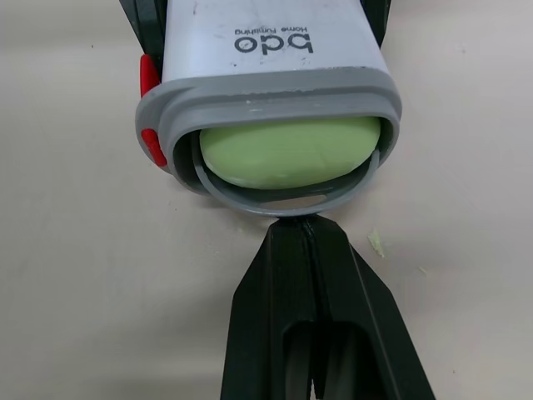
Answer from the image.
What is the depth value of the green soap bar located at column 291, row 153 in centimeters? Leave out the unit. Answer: 8.2
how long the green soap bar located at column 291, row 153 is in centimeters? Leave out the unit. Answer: 4.5
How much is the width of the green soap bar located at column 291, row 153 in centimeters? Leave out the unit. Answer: 1.7
